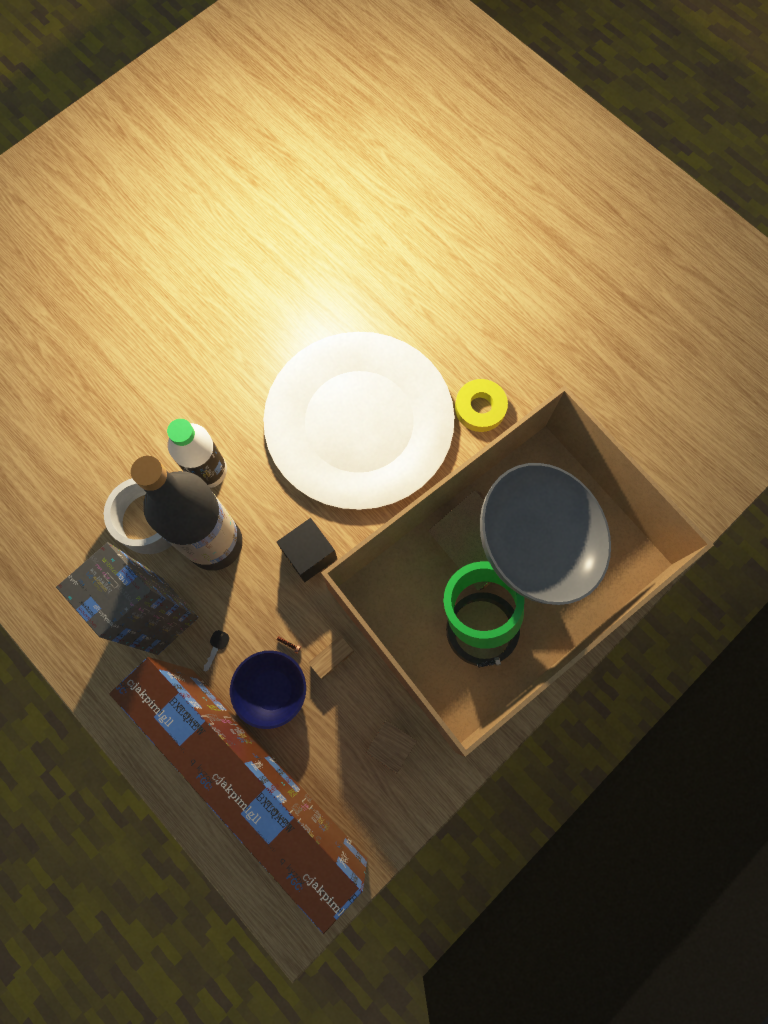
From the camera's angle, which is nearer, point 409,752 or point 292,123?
point 409,752

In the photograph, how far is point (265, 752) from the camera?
92.4 centimetres

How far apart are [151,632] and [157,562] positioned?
0.144 metres

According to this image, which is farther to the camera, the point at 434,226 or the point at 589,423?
the point at 434,226

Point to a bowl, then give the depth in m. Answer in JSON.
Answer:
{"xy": [545, 534], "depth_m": 0.931}

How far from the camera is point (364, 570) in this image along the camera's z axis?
1.007 meters

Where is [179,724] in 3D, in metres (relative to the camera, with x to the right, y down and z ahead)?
(-0.207, 0.215, 0.775)

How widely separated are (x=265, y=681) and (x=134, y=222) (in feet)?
2.341

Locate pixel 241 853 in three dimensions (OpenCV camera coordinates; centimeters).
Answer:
(-17.1, 41.0, 91.8)

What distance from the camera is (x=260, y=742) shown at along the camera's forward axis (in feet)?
3.125

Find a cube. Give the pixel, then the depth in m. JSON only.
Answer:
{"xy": [307, 549], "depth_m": 0.963}

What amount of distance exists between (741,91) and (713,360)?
1520mm

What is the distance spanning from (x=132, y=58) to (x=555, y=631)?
2093mm

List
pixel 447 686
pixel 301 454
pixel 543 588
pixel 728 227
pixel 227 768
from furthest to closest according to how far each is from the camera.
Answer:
pixel 728 227 → pixel 301 454 → pixel 447 686 → pixel 543 588 → pixel 227 768

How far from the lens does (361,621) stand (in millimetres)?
873

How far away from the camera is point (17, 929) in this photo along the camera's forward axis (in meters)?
1.579

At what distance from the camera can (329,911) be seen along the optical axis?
72.8 cm

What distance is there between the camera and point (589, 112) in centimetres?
120.6

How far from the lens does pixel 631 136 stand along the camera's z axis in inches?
46.99
